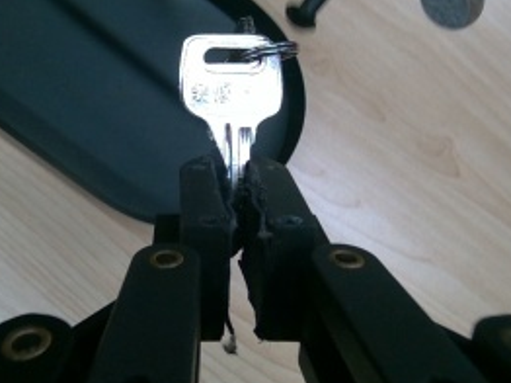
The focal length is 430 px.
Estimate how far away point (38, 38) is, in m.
0.272
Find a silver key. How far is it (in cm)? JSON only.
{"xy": [229, 90], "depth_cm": 10.4}
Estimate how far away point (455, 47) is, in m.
0.303
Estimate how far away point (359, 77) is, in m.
0.294
